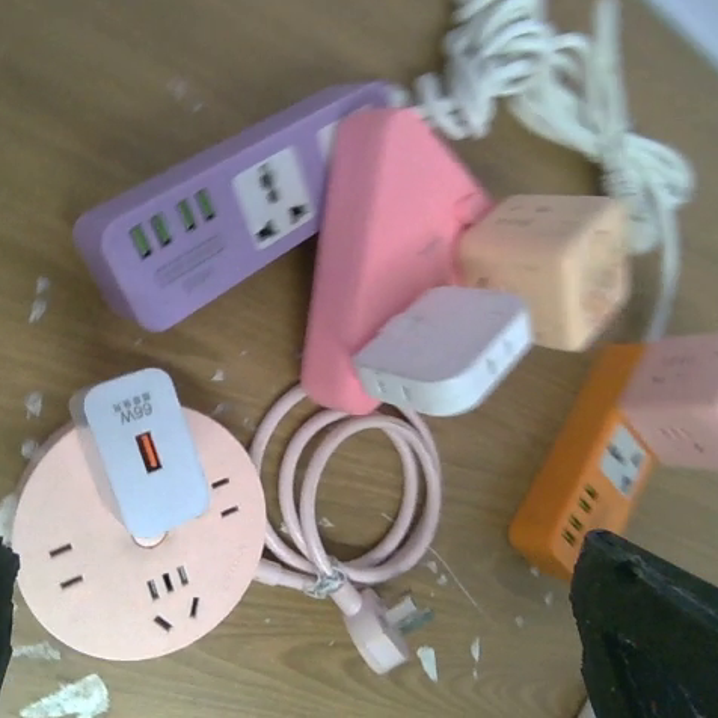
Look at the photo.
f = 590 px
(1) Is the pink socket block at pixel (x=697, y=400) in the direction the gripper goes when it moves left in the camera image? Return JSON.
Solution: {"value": "no"}
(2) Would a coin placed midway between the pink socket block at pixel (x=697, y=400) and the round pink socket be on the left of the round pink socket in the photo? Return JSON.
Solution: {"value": "no"}
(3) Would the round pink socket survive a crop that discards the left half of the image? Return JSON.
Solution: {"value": "no"}
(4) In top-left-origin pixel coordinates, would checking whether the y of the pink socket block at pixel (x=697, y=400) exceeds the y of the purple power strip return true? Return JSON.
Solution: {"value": "yes"}
